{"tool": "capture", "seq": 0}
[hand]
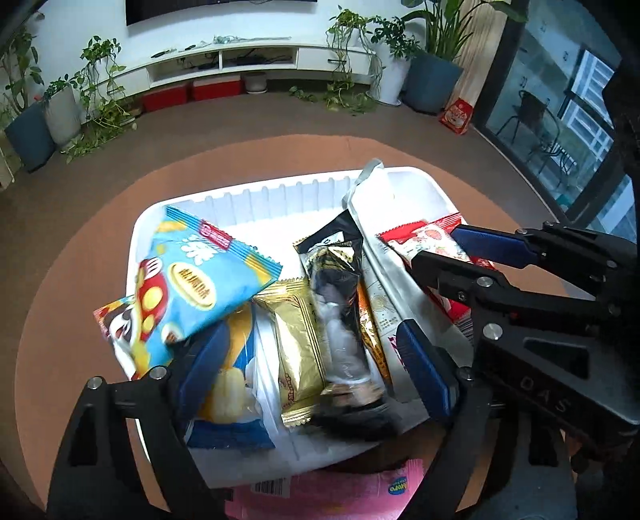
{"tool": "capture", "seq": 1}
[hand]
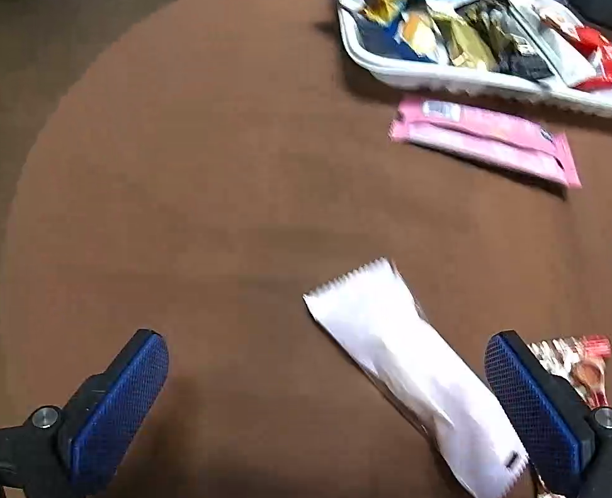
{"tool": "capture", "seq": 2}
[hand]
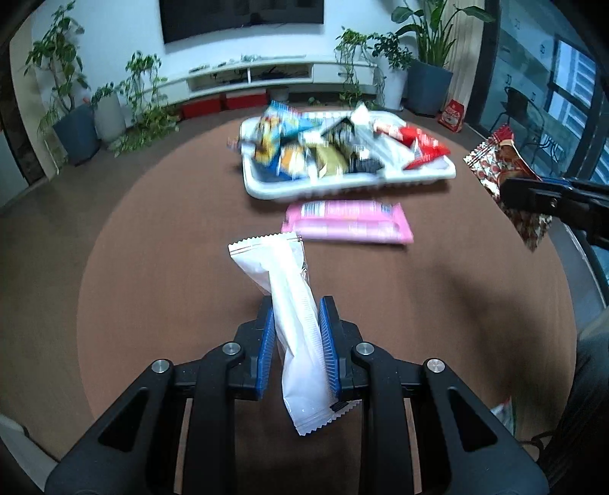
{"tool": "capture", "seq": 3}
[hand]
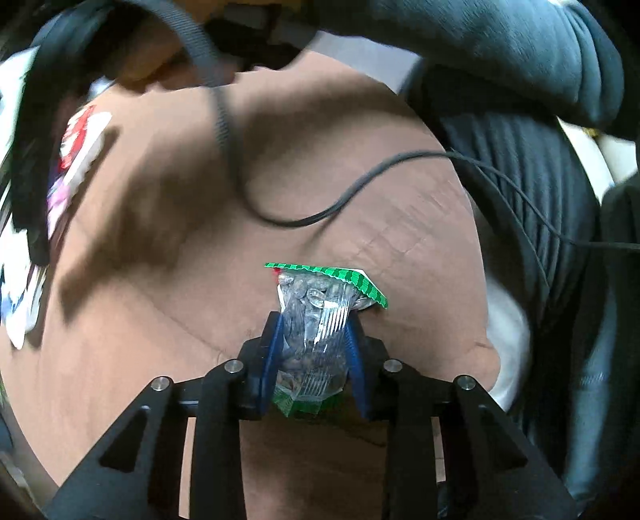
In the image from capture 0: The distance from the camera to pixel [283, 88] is 1625 millimetres.
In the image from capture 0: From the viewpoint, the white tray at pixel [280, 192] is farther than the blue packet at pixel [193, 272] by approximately 107 millimetres.
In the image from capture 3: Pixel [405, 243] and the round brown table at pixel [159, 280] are 146 millimetres apart.
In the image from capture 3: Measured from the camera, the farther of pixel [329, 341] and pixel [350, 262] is pixel [350, 262].
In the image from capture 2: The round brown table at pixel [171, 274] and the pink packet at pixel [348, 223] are 185 millimetres apart.
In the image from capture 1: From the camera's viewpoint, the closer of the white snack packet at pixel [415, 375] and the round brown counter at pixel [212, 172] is the white snack packet.
